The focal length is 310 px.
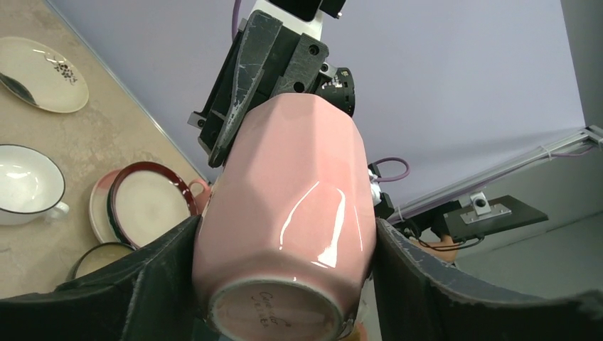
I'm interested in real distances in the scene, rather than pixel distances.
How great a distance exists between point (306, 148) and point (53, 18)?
0.824 meters

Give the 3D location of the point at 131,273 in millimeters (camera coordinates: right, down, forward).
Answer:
(-46, 27, 80)

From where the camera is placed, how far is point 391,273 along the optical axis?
10.3cm

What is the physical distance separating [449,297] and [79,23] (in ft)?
3.165

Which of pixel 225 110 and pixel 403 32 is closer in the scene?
pixel 225 110

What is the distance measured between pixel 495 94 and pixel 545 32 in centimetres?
14.9

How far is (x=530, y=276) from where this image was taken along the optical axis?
214.9 centimetres

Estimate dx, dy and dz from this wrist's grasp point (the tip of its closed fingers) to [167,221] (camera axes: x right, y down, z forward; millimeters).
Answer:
(-274, 76, 473)

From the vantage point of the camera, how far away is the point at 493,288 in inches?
2.72

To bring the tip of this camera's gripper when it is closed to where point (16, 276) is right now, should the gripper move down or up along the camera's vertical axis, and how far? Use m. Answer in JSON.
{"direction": "down", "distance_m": 0.119}

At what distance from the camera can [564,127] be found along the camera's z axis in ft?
2.442

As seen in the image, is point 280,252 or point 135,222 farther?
point 135,222

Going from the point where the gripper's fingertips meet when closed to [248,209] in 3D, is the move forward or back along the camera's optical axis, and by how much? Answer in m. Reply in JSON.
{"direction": "back", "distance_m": 0.042}

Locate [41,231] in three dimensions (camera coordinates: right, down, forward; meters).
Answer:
(-0.403, 0.092, 0.462)

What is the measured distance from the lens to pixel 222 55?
0.740 metres

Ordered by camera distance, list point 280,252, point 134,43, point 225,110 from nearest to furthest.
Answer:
1. point 280,252
2. point 225,110
3. point 134,43

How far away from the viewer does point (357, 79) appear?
2.414 ft

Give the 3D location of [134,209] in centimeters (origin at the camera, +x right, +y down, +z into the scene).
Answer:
(-31.8, 7.1, 56.7)

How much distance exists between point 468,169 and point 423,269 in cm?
85.0

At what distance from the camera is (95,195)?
535 millimetres

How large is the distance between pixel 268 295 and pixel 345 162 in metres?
0.062

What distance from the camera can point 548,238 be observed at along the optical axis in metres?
2.288

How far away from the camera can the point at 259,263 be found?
94 mm

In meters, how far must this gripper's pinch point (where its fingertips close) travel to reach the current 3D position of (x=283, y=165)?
0.039

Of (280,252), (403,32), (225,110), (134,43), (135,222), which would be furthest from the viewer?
(134,43)

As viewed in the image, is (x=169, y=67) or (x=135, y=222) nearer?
(x=135, y=222)

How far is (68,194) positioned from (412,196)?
2.651 feet
